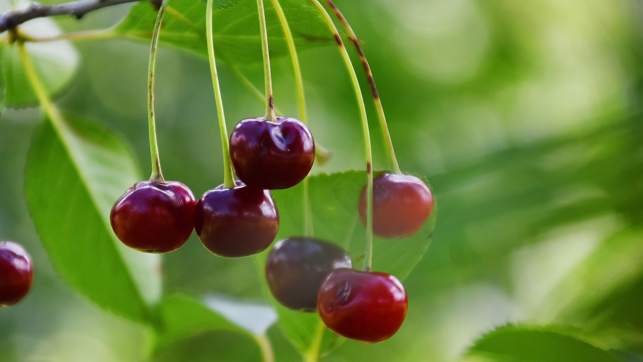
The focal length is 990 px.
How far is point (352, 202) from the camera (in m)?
0.244
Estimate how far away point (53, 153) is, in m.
0.300
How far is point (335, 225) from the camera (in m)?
0.247
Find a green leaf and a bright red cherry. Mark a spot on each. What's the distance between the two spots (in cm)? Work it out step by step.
Green leaf: pixel (229, 27), depth ≈ 25.0 cm
Bright red cherry: pixel (362, 304), depth ≈ 20.8 cm
Gap across the image ≈ 7.1 cm
Depth gap = 25.0 - 20.8 = 4.2 cm
Distance = √(gap across the image² + depth gap²) = √(7.1² + 4.2²) = 8.2 cm
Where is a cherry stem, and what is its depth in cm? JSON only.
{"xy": [360, 107], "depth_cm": 22.1}
